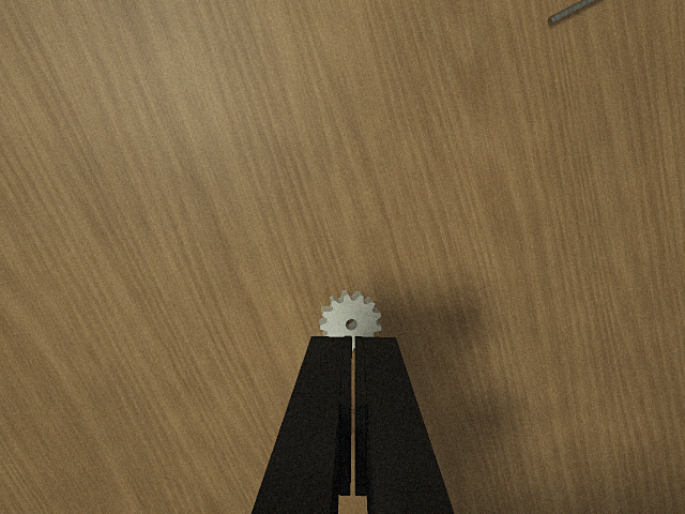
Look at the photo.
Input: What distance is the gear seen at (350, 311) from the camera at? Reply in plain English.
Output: About 19.6 cm from the camera.
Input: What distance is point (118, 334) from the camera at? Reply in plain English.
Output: About 19.1 cm from the camera.
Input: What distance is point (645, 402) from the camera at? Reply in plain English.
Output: About 24.6 cm from the camera.
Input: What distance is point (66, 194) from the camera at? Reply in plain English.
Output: About 17.6 cm from the camera.
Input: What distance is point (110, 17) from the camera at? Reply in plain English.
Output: About 16.5 cm from the camera.
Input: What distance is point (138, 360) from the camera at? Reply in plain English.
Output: About 19.5 cm from the camera.
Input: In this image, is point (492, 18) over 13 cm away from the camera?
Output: yes
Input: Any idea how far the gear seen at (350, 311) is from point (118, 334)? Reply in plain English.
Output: 12.5 cm
